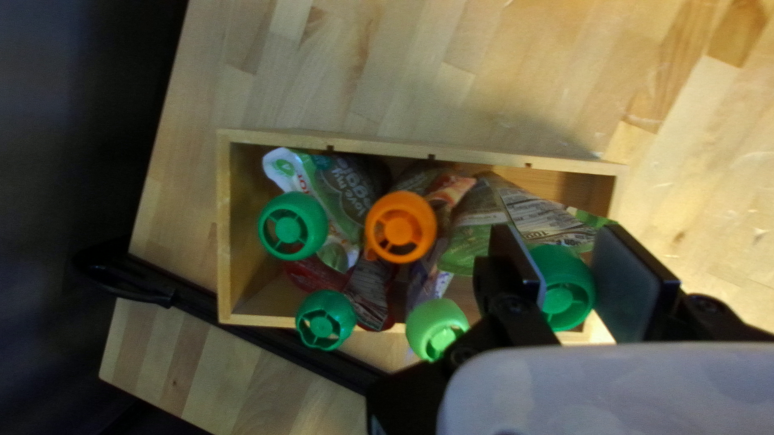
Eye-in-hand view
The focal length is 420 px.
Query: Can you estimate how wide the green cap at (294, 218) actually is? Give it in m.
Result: ~0.033 metres
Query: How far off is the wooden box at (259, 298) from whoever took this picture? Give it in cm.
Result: ~30.4 centimetres
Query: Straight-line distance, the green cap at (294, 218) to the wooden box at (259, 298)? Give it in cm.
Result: ~13.0 centimetres
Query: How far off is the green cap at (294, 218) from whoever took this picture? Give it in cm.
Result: ~19.7 centimetres
